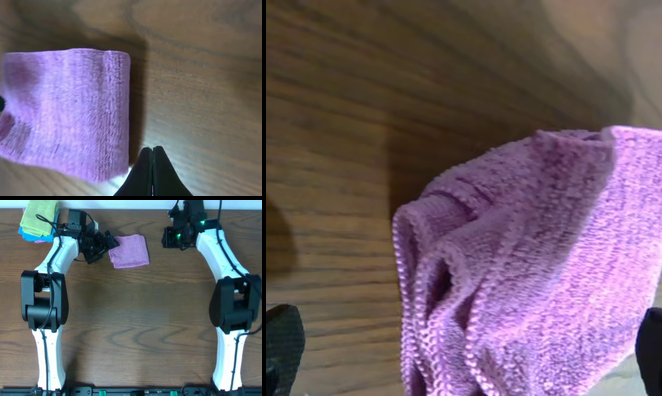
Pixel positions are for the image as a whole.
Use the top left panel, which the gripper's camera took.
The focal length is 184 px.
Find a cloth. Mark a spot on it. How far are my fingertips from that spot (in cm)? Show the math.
Where the fingertips would meet: pixel (149, 160), depth ≈ 9.5 cm
Cloth: pixel (64, 108), depth ≈ 17.7 cm
Ahead = object depth - fingertip depth = 17.7 - 9.5 = 8.2 cm
Right of the fingertips ≈ -8.3 cm
Down from the fingertips ≈ -2.1 cm
Total distance = √(ahead² + right² + down²) = √(8.2² + (-8.3)² + (-2.1)²) = 11.9 cm
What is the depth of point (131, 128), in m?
0.19
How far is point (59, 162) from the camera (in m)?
0.18
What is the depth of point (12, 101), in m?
0.20
